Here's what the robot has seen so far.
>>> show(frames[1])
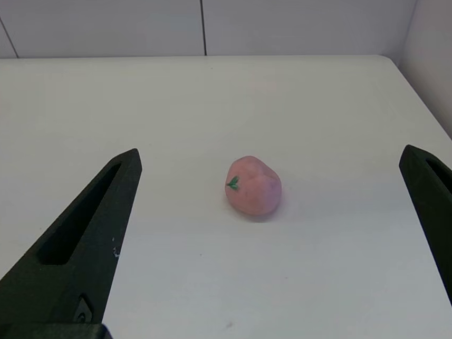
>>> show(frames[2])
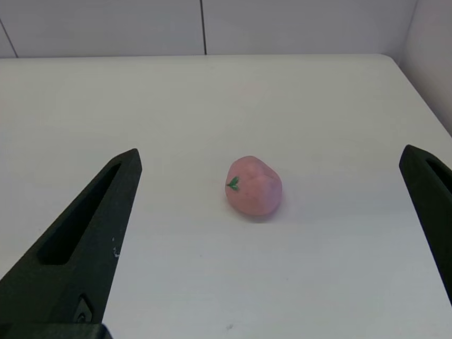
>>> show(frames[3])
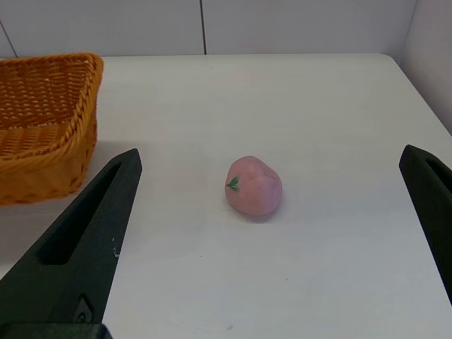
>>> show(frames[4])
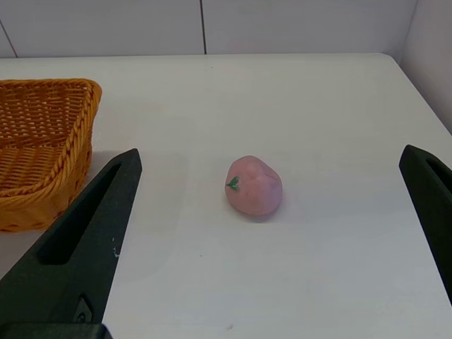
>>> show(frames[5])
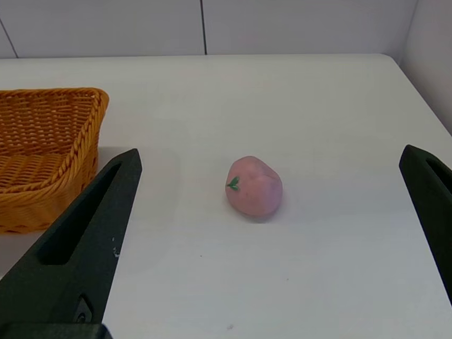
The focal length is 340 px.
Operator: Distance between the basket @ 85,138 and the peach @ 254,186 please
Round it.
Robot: 17 centimeters
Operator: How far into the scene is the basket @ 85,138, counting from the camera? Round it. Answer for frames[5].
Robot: 33 centimeters
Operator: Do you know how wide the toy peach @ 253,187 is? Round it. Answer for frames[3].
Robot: 6 centimeters
